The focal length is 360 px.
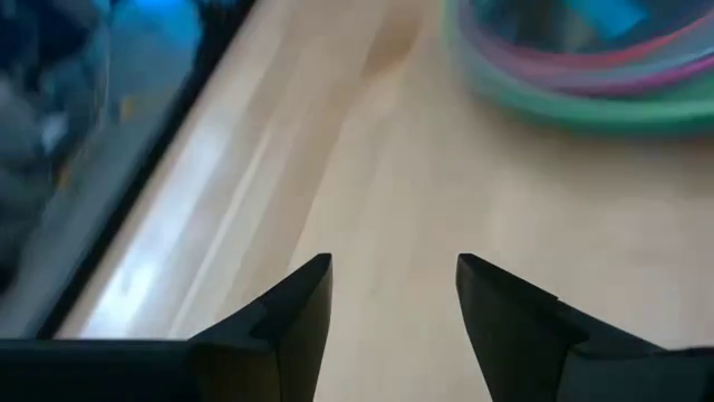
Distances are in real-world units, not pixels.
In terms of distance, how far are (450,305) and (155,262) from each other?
28.9 cm

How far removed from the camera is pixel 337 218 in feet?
0.947

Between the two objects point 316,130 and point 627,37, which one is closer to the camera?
point 627,37

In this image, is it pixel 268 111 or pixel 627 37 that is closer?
pixel 627 37

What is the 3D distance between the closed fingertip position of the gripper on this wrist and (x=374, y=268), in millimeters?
151

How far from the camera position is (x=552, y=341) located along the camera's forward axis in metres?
0.062

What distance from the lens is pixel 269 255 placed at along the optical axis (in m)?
0.301

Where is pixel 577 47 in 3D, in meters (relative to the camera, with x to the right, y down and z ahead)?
(0.150, -0.109, 0.247)

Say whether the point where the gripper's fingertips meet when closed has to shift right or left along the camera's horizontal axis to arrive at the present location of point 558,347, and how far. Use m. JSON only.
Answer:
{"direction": "right", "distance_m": 0.023}

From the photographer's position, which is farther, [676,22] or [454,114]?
[454,114]

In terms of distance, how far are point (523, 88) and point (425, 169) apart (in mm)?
86

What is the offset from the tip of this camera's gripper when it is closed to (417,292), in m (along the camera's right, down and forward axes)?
(0.028, 0.038, 0.127)

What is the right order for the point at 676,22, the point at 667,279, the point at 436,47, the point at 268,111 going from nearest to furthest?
the point at 667,279, the point at 676,22, the point at 436,47, the point at 268,111

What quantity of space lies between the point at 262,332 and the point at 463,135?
250mm

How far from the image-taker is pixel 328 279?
3.70 inches

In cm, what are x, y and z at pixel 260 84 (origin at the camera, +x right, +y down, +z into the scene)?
(-12.1, -14.7, 43.8)

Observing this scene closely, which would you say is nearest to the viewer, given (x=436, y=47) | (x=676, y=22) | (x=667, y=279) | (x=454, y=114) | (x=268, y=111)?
(x=667, y=279)

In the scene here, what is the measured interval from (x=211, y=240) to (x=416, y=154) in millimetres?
206

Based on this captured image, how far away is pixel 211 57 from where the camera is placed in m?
0.506

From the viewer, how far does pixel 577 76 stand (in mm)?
219

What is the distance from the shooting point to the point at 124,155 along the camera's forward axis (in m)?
0.464

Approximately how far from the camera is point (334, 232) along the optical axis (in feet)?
0.932

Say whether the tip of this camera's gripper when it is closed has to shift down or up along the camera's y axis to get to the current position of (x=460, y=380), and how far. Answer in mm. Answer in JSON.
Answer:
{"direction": "down", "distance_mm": 79}

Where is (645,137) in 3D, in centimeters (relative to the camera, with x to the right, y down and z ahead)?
(17.7, -4.2, 22.2)

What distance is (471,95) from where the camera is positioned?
0.295 meters

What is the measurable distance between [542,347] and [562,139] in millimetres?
219

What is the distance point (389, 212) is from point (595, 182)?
0.134m
